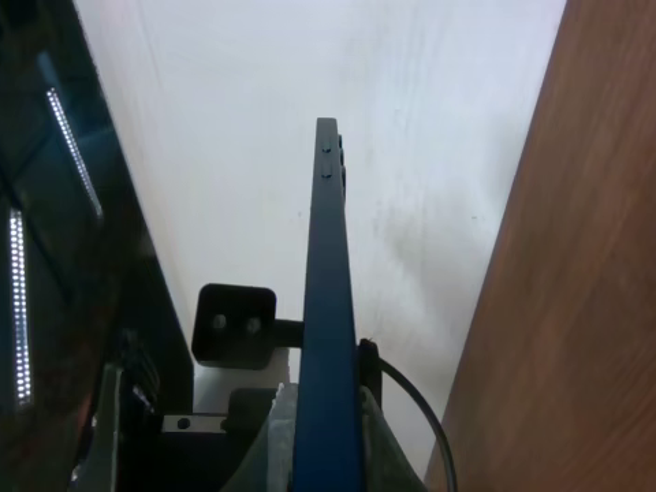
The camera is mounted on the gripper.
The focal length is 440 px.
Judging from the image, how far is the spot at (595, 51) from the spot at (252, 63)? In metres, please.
0.270 m.
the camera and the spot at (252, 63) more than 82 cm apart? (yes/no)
No.
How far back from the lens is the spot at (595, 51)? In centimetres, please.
33.5 cm.
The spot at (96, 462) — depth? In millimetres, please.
136 mm.
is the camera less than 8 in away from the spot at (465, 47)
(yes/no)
No.
